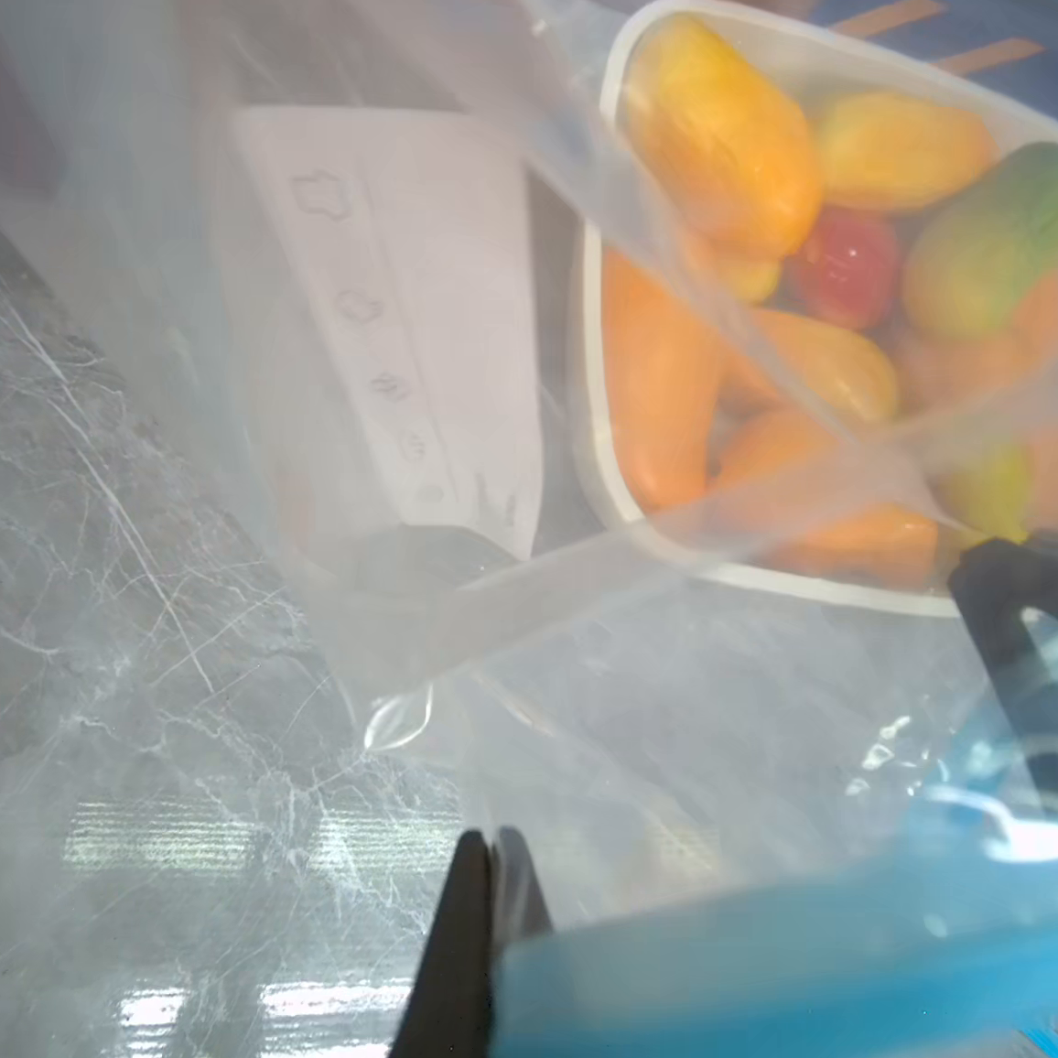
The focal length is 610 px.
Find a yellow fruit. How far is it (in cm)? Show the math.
Pixel: (717, 129)
Edges: (632, 65), (812, 225)
Size in the image = √((812 - 632)² + (225 - 65)²) = 241 px
Real size ≈ 10.6 cm
Distance = focal length × real size / size in the image = 610 × 10.6 / 241 = 26.8 cm
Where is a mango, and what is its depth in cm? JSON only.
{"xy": [901, 148], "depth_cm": 29.0}
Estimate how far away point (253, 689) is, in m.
0.285
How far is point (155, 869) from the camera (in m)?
0.265
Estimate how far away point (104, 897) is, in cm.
25.9
